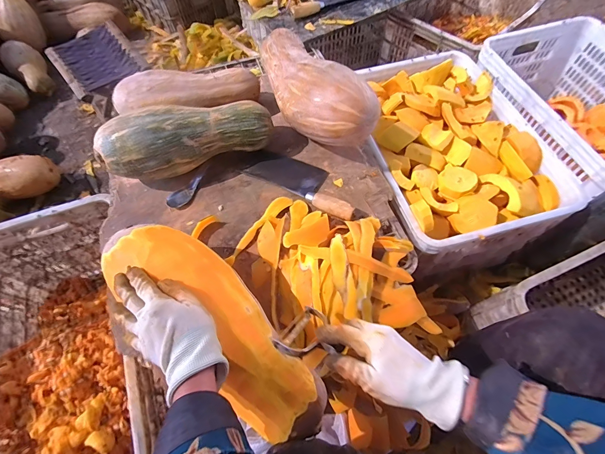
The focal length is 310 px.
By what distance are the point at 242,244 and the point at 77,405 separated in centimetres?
42.4

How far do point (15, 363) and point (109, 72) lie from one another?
2.602 ft

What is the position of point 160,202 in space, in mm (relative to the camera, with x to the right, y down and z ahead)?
(-278, -47, 608)

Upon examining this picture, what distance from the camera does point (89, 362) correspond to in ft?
1.954

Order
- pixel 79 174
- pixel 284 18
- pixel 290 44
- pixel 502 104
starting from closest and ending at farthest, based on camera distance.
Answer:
pixel 290 44
pixel 502 104
pixel 284 18
pixel 79 174

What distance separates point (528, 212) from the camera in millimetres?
593

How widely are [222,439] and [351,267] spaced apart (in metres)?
0.286

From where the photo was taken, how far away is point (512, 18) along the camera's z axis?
1.162 meters

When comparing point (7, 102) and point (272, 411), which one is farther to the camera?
point (7, 102)

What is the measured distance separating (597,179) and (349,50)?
0.838m

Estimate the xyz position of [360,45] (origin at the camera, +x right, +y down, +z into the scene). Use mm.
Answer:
(214, -662, 1137)

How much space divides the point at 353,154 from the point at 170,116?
1.177 ft

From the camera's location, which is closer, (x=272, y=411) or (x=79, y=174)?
(x=272, y=411)

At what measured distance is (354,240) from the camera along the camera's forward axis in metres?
0.515

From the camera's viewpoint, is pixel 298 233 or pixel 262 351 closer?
pixel 262 351

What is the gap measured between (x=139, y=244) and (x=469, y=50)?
0.993 meters

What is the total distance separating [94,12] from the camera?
1.261 metres

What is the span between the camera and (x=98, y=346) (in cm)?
61.8

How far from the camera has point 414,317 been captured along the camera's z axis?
502 mm

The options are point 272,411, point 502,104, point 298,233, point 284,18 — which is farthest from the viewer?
point 284,18

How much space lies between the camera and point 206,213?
0.597 metres

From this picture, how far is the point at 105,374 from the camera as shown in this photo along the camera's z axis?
59.1 centimetres

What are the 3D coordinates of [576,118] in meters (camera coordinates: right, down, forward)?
(0.808, -0.321, 0.917)
